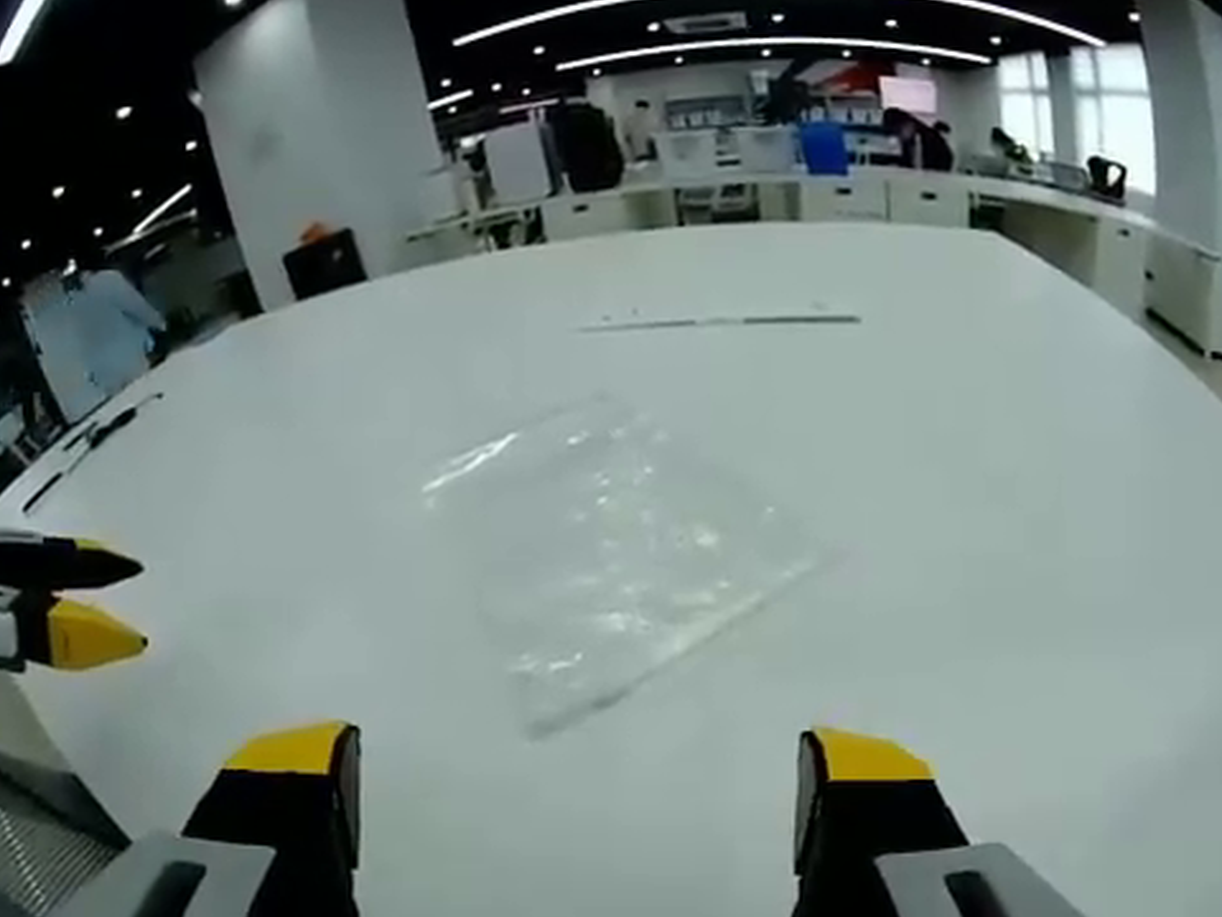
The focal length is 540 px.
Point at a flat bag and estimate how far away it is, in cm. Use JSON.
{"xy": [619, 554], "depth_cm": 25.3}
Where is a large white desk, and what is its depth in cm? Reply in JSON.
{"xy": [1032, 459], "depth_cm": 21.8}
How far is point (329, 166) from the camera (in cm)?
200.5
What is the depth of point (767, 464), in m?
0.275
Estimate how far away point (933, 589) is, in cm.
18.8
